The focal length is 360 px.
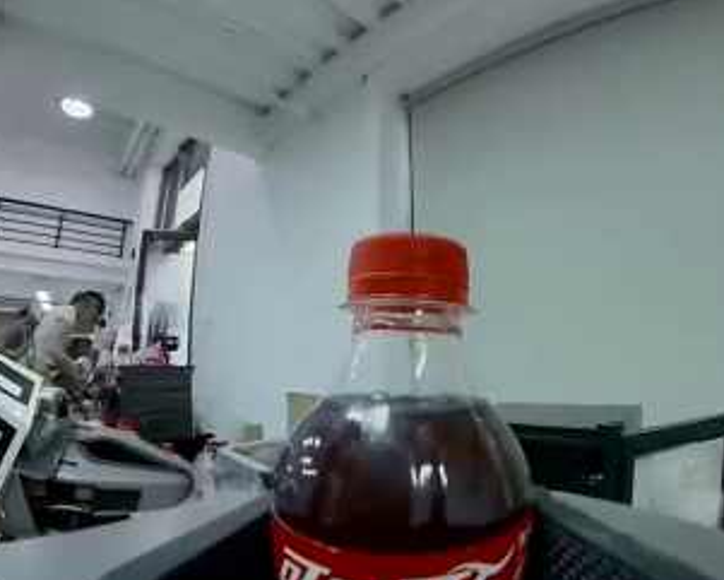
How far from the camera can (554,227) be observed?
120.9 centimetres

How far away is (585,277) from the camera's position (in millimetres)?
1108

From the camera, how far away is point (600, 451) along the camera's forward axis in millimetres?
496

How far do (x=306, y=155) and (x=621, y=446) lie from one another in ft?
6.921

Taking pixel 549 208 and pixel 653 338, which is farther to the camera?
pixel 549 208

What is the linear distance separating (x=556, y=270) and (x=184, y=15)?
219.1 centimetres

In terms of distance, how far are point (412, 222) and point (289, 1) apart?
1284mm

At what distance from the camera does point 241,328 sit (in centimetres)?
244.9

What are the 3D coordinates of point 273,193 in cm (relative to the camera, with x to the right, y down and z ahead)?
(-58.6, -62.7, 234.1)

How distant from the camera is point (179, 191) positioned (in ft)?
17.836

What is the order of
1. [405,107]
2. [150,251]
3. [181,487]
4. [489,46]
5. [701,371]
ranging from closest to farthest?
[181,487], [701,371], [489,46], [405,107], [150,251]

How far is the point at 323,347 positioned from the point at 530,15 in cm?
179.6

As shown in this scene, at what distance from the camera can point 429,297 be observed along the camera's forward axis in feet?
0.243

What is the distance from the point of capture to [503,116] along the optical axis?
1412 millimetres

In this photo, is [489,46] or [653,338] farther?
[489,46]

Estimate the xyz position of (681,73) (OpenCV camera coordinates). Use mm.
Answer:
(1092, -790, 884)

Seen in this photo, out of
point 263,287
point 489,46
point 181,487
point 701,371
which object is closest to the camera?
point 181,487

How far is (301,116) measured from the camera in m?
2.140

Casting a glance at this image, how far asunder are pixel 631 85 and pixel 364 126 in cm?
121.7

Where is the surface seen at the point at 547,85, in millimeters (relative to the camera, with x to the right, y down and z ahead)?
(739, -858, 1272)

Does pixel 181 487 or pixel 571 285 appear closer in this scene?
pixel 181 487

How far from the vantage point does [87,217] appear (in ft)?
19.531

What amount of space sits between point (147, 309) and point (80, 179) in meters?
4.161
